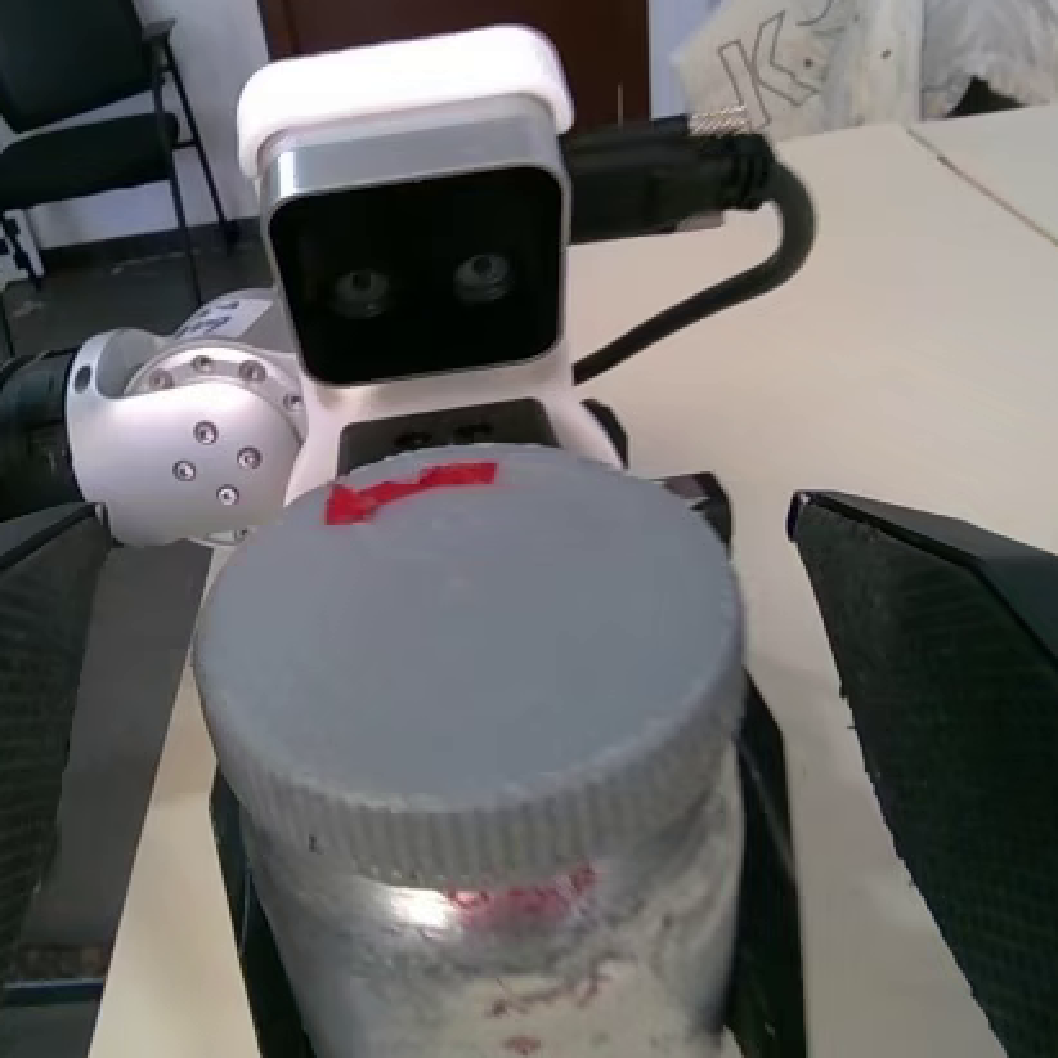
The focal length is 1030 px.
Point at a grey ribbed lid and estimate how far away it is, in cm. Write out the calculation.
Location: (474, 686)
Edges: (204, 697), (738, 632)
Size in pixels = sqrt((738 - 204)**2 + (697 - 632)**2) = 538 px
Physical size ~ 4.4 cm
Distance = focal length * physical size / size in pixels = 1030 * 4.4 / 538 = 8.4 cm
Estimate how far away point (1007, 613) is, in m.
0.070
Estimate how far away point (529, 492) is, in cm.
10.0
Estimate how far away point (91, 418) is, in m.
0.251
